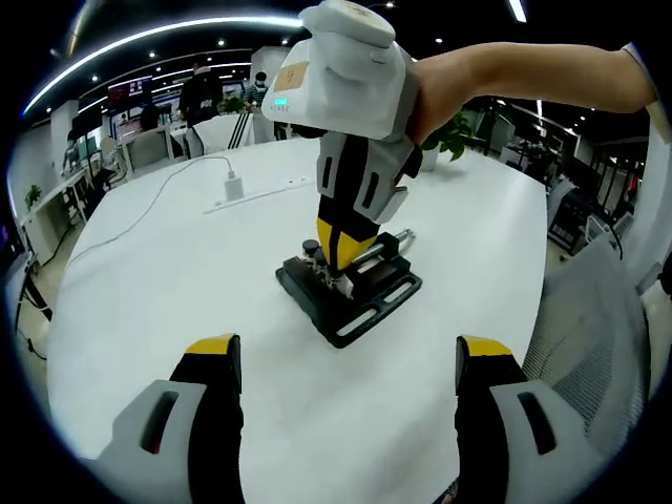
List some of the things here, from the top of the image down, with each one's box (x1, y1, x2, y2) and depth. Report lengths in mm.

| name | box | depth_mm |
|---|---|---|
| green potted plant | [219, 97, 245, 113] | 2634 |
| green potted plant | [421, 110, 474, 171] | 640 |
| white office chair | [252, 113, 290, 145] | 1070 |
| white power adapter | [225, 170, 244, 202] | 431 |

